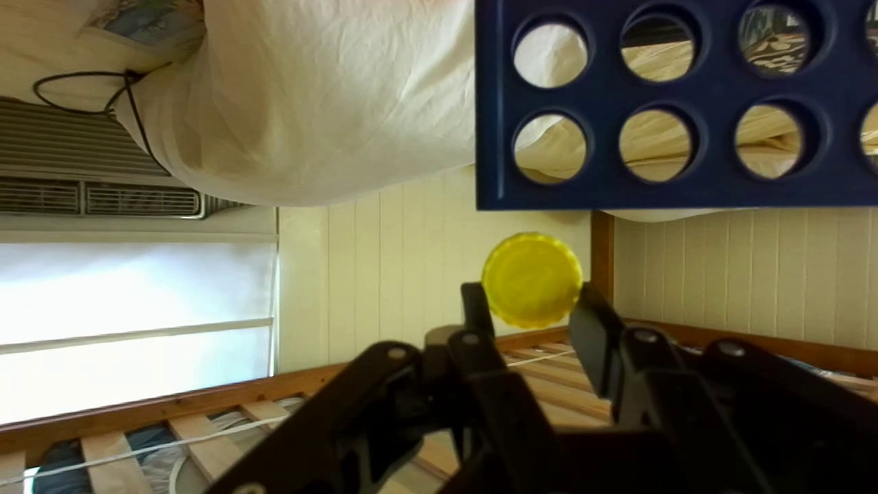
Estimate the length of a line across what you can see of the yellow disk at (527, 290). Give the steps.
Real size ~ 3.1 cm
Edge pixels: (516, 326), (546, 235)
Size in pixels = sqrt((546 - 516)**2 + (326 - 235)**2) = 96 px
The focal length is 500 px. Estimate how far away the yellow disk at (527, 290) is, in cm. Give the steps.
Distance from the camera = focal length * real size / size in pixels = 500 * 3.1 / 96 = 16.1 cm
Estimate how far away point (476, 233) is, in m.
1.66
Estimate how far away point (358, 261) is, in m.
1.37
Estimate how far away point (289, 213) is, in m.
1.23
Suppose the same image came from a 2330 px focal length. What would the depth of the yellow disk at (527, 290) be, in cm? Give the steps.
Distance from the camera = focal length * real size / size in pixels = 2330 * 3.1 / 96 = 75.2 cm
